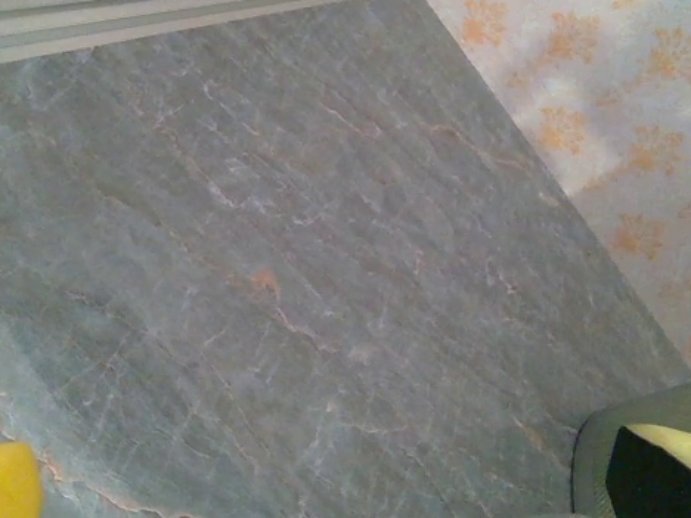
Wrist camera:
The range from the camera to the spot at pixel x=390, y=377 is 37 centimetres.
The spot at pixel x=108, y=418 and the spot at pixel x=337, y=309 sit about 16 centimetres from each other.
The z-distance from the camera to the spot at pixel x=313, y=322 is 35 centimetres.
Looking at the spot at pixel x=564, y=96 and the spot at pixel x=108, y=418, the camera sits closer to the spot at pixel x=108, y=418.
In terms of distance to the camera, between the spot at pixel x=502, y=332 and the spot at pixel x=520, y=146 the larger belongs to the spot at pixel x=520, y=146.
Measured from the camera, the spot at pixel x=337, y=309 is 36 centimetres away.
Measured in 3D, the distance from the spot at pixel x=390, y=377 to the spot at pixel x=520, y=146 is 37 centimetres.
